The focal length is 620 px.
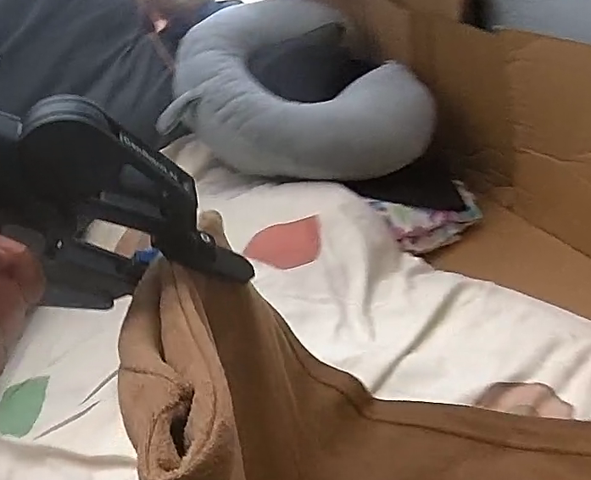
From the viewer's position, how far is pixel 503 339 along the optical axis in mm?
501

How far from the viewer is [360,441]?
425 millimetres

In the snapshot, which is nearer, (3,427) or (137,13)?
(3,427)

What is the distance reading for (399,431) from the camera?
1.401 feet

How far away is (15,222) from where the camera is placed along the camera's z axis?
0.239 metres

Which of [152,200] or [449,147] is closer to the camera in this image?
[152,200]

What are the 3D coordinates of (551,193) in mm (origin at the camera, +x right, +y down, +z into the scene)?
(286, -63, 666)

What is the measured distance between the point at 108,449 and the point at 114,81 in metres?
0.443

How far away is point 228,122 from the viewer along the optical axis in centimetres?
65.1

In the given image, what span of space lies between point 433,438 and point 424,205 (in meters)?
0.314

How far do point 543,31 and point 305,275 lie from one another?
371 millimetres

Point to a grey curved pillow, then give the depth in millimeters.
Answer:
[298, 93], 703 millimeters

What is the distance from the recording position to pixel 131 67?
0.731 metres

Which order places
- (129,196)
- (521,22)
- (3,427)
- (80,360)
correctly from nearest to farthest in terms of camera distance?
(129,196)
(3,427)
(80,360)
(521,22)

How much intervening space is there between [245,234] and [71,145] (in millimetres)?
399

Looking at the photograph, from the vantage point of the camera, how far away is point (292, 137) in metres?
0.643

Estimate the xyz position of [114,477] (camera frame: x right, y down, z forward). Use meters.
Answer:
(-0.136, 0.177, 0.437)

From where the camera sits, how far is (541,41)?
59.1 cm
